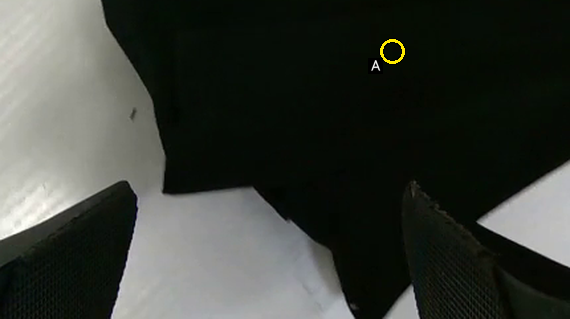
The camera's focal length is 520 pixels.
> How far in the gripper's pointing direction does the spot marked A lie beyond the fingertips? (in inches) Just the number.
3.7
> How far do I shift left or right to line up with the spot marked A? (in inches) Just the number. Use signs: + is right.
2.1
